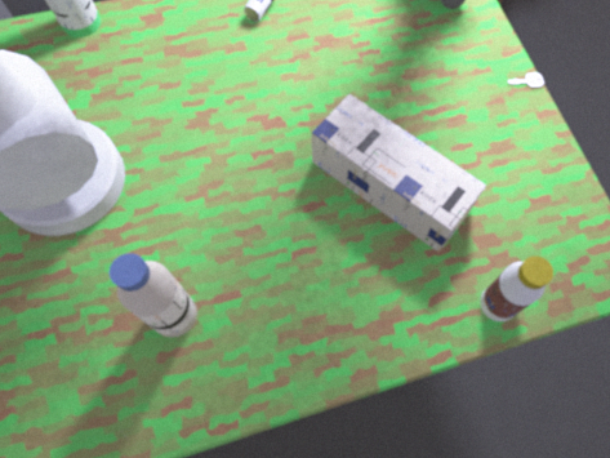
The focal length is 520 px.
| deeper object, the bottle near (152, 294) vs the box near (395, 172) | the box |
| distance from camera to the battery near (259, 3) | 74 cm |
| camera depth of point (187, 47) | 74 cm |
